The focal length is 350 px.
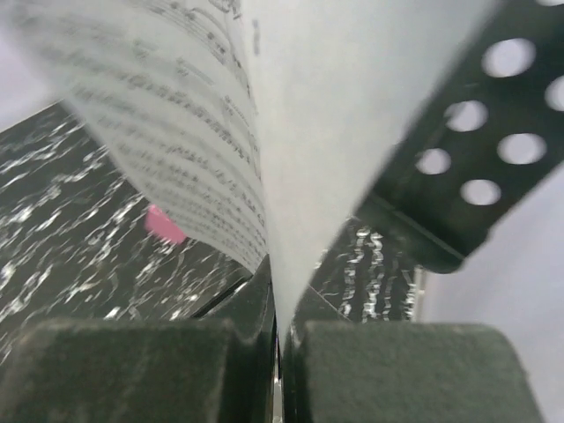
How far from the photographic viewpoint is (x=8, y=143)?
0.84 metres

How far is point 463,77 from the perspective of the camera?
234 mm

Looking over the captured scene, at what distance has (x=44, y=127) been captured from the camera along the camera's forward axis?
2.973 ft

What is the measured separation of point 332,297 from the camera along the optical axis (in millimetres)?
780

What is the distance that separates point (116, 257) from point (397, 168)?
62.2 centimetres

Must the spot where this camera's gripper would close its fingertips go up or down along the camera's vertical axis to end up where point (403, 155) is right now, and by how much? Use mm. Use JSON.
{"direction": "up", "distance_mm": 70}

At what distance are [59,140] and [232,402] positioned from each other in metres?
1.05

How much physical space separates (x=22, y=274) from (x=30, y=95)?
581 mm

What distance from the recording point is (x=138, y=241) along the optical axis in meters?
0.75

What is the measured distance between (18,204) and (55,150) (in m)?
0.19

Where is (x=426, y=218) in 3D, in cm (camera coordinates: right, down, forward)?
(12.6, 0.3, 30.3)

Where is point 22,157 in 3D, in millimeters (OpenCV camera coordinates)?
(-628, -139, 825)

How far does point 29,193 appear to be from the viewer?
2.506 ft

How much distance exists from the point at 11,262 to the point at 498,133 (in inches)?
31.59

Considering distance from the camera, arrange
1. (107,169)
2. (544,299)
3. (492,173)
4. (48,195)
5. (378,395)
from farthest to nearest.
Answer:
(107,169), (48,195), (544,299), (492,173), (378,395)

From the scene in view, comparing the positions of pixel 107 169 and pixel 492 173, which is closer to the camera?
pixel 492 173

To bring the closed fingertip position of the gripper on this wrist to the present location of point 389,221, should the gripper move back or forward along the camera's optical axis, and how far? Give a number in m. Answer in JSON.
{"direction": "forward", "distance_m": 0.161}

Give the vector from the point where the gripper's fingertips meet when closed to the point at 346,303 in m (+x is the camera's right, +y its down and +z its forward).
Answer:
(0.146, 0.180, 0.629)

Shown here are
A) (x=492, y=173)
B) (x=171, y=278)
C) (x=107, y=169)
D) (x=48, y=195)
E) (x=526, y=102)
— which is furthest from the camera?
(x=107, y=169)

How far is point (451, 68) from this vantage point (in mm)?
234

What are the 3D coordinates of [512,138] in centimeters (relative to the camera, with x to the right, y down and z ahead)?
(15.7, -5.2, 23.3)

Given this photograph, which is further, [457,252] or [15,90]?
[15,90]

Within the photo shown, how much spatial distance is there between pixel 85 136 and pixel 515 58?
0.99m

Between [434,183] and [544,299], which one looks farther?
[544,299]

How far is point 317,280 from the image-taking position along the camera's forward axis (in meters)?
0.80

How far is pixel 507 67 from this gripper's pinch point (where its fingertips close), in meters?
0.19

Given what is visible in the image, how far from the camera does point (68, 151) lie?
0.87 m
